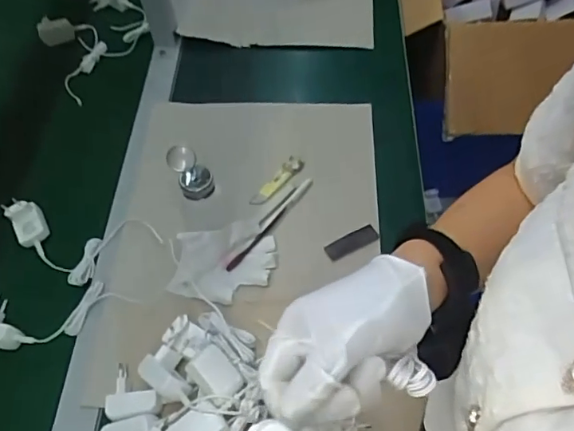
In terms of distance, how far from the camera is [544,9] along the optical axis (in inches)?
50.88

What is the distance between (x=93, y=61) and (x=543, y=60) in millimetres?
886

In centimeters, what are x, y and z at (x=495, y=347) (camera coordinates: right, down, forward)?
(11.9, 7.6, 29.8)

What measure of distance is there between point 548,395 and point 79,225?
123.9 cm

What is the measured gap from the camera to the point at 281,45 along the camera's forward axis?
940 millimetres

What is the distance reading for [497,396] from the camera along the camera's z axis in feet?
0.947

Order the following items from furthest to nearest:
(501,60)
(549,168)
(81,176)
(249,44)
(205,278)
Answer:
(81,176)
(501,60)
(249,44)
(205,278)
(549,168)

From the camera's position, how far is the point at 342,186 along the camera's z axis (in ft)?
2.475

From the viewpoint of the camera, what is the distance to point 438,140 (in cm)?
115.6

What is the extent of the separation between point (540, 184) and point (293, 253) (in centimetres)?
37.2

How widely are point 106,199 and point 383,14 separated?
76.4cm

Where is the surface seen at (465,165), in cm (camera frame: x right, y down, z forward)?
(42.1, -11.8, 123.5)

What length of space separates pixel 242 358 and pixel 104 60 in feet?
2.083

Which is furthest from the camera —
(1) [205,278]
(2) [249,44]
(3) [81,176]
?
(3) [81,176]

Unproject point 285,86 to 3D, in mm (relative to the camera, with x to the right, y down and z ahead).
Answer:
(-5, -246, 988)

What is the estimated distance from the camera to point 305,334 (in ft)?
1.002

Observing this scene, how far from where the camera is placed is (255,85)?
3.189 feet

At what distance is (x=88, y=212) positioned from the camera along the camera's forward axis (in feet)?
4.210

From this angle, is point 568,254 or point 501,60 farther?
point 501,60

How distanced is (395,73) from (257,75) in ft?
0.908

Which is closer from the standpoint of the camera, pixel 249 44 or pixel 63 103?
pixel 249 44

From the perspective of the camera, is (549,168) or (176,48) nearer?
(549,168)

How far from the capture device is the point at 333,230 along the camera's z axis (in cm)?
71.2
